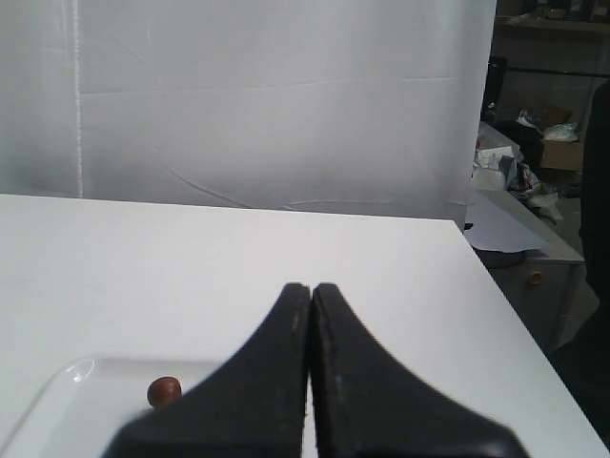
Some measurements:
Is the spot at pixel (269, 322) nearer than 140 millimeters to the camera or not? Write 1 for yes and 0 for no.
1
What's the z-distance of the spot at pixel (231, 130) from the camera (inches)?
It's roughly 30.3 inches from the lens.
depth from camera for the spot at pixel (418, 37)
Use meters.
Depth: 0.723 meters.
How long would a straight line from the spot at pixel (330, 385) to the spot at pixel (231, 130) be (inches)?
28.6 inches
